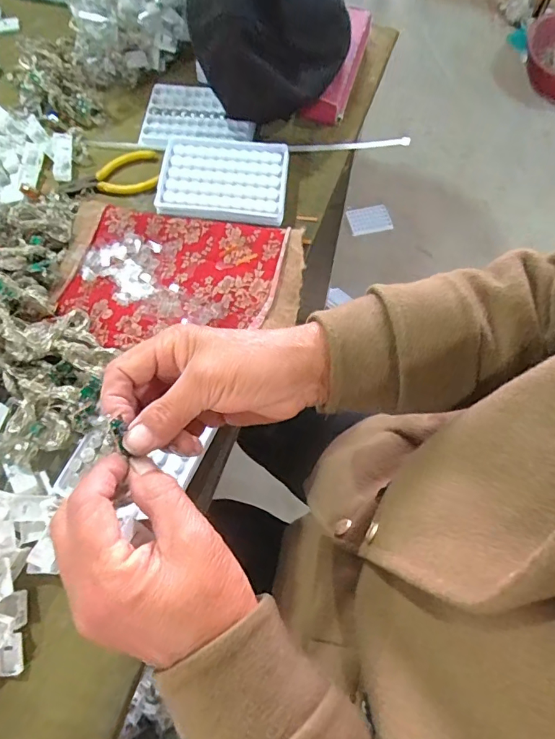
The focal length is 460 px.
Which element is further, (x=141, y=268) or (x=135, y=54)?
(x=135, y=54)

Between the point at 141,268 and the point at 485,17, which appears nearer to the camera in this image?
the point at 141,268

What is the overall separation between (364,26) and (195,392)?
1.755ft

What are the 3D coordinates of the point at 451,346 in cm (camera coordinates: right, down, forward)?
(10.8, -1.4, 28.4)

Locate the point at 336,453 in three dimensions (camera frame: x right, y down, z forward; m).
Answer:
(0.061, 0.087, 0.468)

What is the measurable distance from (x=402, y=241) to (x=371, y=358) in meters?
1.153

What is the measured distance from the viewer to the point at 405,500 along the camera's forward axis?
0.892ft

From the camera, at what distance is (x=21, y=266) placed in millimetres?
418

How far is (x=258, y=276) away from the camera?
44.1 cm

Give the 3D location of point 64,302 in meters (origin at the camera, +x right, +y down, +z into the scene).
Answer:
(-0.199, -0.063, 0.425)

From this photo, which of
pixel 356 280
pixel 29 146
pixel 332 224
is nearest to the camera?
pixel 29 146

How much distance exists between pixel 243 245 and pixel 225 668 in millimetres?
356

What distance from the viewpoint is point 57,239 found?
448 mm

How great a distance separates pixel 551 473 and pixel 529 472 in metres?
0.010

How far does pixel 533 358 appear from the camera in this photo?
0.289 meters

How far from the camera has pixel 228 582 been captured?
22.1 cm

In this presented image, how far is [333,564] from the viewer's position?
0.388 m

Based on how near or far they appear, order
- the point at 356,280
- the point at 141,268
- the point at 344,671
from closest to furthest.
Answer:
1. the point at 344,671
2. the point at 141,268
3. the point at 356,280

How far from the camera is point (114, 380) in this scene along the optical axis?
0.260m

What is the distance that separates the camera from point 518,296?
0.293 m

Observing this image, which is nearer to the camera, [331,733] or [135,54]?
[331,733]

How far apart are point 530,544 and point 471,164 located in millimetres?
1489

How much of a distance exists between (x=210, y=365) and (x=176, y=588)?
112 millimetres
